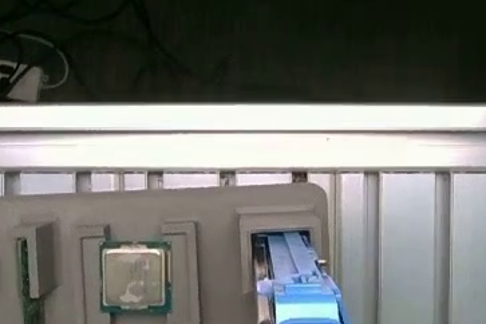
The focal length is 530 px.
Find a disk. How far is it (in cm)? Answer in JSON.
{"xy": [293, 271], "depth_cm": 17.3}
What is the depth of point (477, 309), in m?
0.292
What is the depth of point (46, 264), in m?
0.269
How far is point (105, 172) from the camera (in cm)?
28.9
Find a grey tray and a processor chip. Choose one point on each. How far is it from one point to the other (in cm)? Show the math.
Grey tray: pixel (70, 217), depth ≈ 28.1 cm
Processor chip: pixel (133, 276), depth ≈ 27.1 cm
Gap in the image plane ≈ 4.6 cm
Depth gap = 28.1 - 27.1 = 1.0 cm
Total distance = √(gap in the image plane² + depth gap²) = √(4.6² + 1.0²) = 4.7 cm
